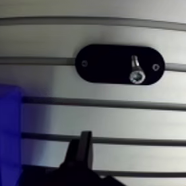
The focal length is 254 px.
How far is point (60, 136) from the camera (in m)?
0.333
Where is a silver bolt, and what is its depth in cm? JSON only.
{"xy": [134, 70], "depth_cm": 24.6}
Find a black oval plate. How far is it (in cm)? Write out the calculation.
Position in the image: (95, 64)
Edges: (74, 61), (164, 66)
Size in pixels = √((164 − 74)² + (66 − 61)²) = 90 px
Real size ≈ 10.5 cm
Distance from the camera = focal length × real size / size in pixels = 254 × 10.5 / 90 = 29.6 cm
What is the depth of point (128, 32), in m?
0.288
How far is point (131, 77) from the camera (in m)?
0.248
